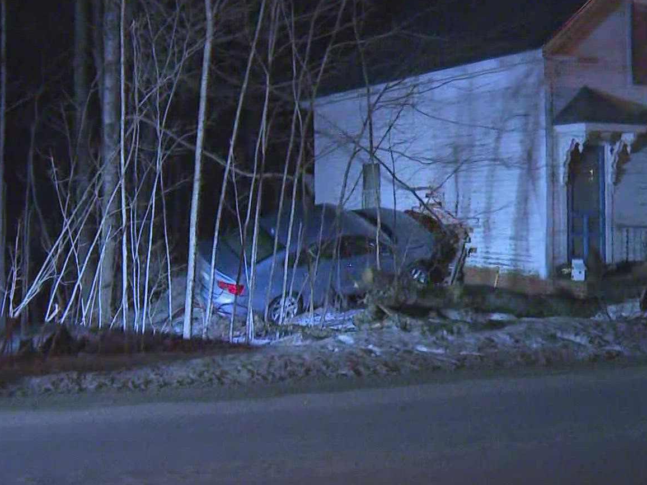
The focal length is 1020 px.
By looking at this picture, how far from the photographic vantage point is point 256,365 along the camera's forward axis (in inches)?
429

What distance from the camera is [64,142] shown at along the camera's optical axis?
24865 mm

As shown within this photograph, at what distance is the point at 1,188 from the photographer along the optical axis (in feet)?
50.3

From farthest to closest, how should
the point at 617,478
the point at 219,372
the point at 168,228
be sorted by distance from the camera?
the point at 168,228
the point at 219,372
the point at 617,478

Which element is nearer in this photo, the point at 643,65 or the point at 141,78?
the point at 141,78

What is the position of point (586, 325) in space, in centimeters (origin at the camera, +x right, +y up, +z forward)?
(330, -105, 1301)

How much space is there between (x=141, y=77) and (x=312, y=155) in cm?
775

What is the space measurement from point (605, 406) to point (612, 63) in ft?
37.7

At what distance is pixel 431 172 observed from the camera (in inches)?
846

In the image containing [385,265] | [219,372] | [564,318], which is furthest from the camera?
[385,265]

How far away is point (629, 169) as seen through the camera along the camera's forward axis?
20.1m

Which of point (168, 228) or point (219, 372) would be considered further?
point (168, 228)

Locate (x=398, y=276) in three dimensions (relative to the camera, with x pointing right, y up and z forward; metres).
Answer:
(1.04, -0.47, 14.24)

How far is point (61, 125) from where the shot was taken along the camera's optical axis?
2344cm

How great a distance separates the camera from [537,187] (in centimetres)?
1913

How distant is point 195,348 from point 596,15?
433 inches

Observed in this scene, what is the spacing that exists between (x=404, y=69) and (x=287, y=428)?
1234 centimetres

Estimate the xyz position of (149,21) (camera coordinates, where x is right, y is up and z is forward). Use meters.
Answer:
(-2.62, 3.33, 15.33)

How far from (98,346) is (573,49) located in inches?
448

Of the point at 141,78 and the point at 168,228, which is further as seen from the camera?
the point at 168,228

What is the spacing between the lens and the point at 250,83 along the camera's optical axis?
20448mm

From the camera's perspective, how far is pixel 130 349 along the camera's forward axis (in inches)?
463

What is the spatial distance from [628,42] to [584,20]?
1.33m
